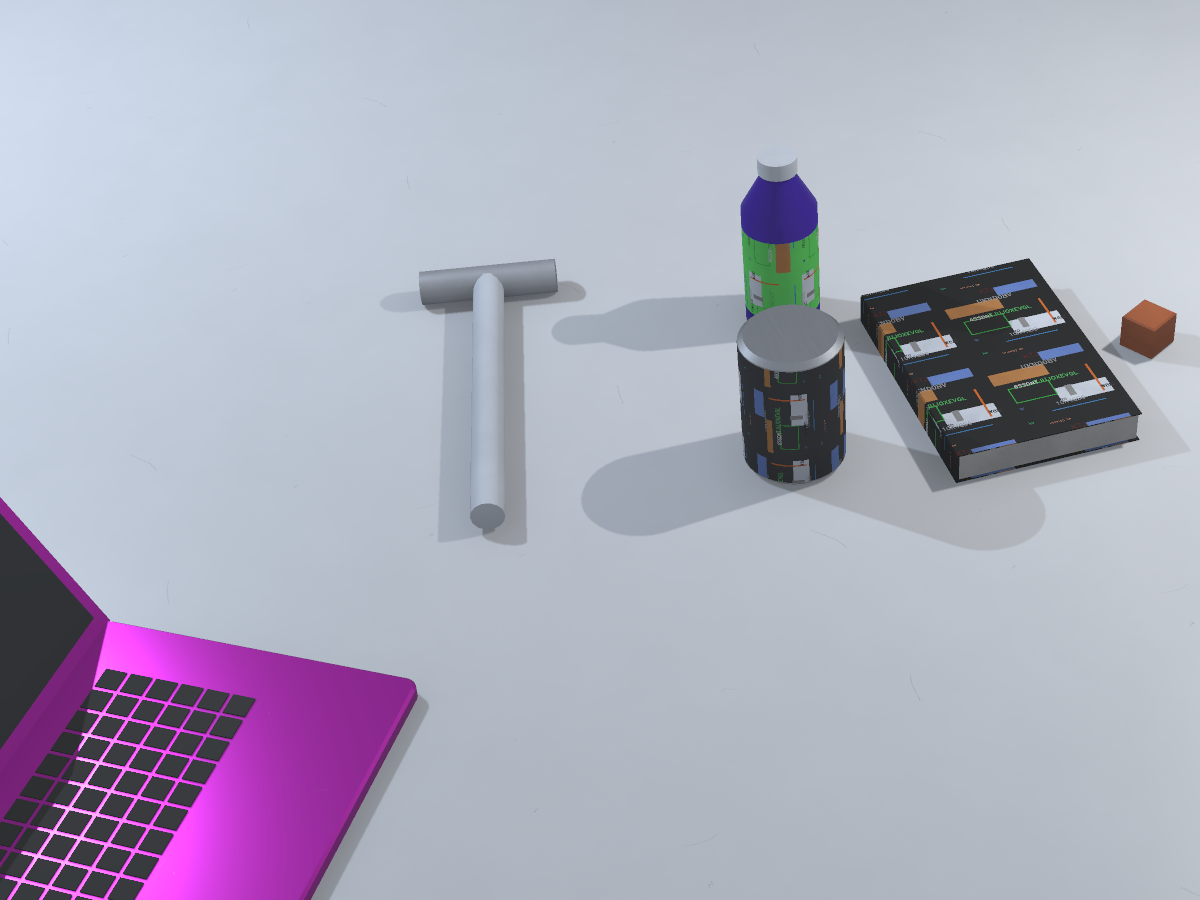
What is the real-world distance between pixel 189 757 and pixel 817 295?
604 millimetres

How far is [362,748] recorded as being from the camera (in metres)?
1.282

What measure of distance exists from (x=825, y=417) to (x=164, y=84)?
869 millimetres

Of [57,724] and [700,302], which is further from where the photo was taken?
[700,302]

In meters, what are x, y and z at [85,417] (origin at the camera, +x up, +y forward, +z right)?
(0.025, 1.586, -0.400)

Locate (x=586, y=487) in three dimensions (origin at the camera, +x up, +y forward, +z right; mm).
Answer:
(-27, 1470, -10)

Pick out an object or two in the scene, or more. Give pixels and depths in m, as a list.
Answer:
- book [998,370]: 1.490 m
- can [792,393]: 1.393 m

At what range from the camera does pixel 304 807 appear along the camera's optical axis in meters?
1.250

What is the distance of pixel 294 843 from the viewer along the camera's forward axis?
1229 mm

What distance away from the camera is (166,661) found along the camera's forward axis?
135.7 cm

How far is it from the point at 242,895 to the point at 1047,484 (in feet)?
2.028

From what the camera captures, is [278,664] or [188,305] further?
[188,305]

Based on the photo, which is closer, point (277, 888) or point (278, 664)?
point (277, 888)

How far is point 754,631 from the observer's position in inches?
52.99

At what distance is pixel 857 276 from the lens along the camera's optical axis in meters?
1.635

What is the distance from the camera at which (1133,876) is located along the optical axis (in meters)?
1.171

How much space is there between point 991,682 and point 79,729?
58.5 centimetres

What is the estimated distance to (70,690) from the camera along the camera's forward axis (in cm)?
134.4
